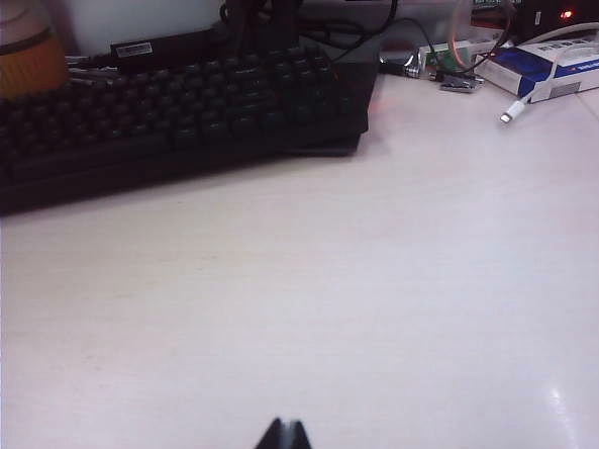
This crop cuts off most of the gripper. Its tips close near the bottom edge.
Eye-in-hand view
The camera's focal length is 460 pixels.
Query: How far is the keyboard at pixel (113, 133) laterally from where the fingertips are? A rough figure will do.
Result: left by 17 cm
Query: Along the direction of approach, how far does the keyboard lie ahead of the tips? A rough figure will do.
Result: 29 cm
